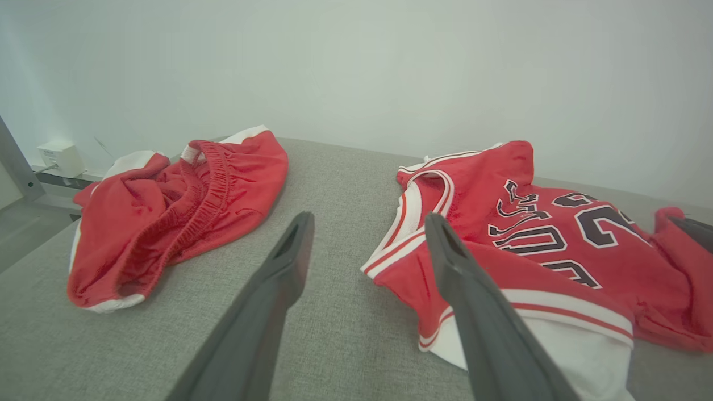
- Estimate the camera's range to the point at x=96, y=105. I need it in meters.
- around 0.674 meters
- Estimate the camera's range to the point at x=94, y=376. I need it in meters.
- around 0.162 meters
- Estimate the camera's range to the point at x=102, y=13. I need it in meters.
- around 0.552 meters
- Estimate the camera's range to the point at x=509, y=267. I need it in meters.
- around 0.182 meters
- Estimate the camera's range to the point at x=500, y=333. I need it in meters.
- around 0.062 meters
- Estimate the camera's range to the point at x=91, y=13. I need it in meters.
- around 0.554 meters
